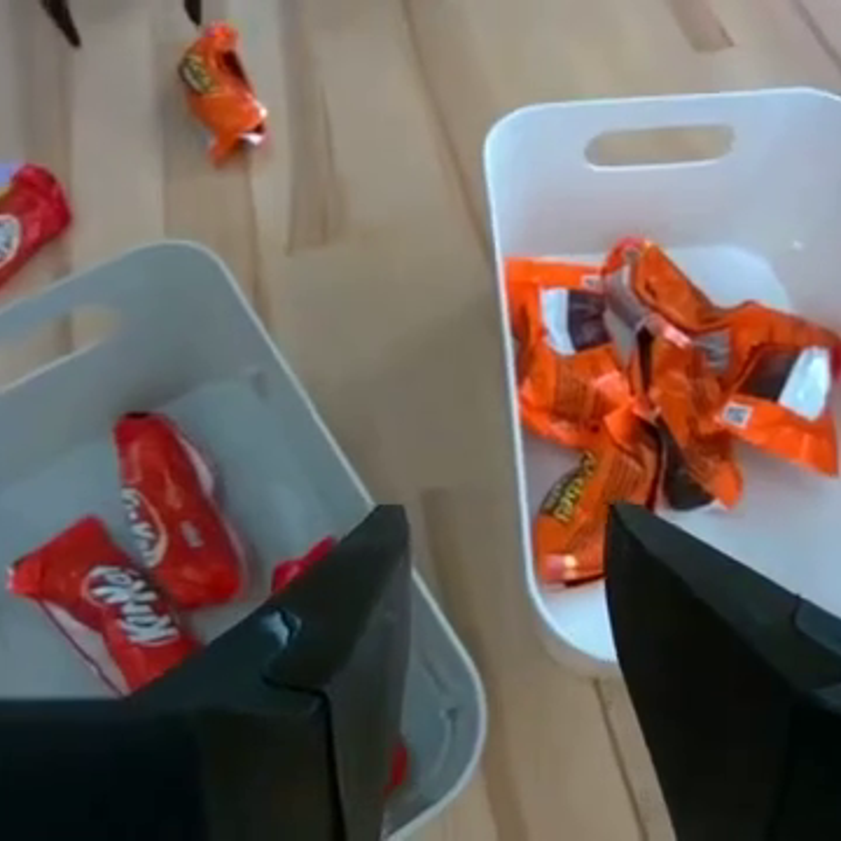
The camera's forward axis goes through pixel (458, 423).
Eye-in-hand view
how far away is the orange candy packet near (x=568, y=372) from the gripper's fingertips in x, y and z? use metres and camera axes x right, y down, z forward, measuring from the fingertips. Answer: 0.031, -0.034, 0.170
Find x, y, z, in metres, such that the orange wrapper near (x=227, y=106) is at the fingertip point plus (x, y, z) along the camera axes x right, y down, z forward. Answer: -0.120, -0.169, 0.259
